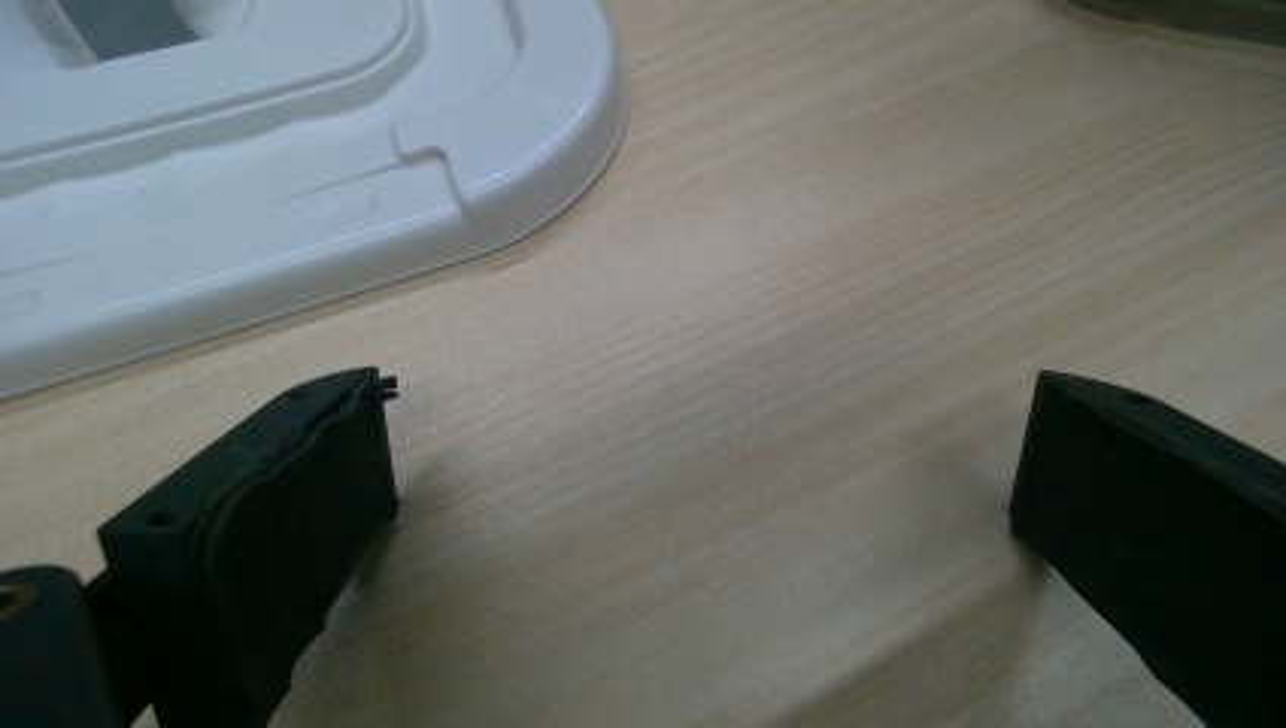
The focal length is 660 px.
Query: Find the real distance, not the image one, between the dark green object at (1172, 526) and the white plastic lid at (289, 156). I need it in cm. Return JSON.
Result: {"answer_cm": 14.0}
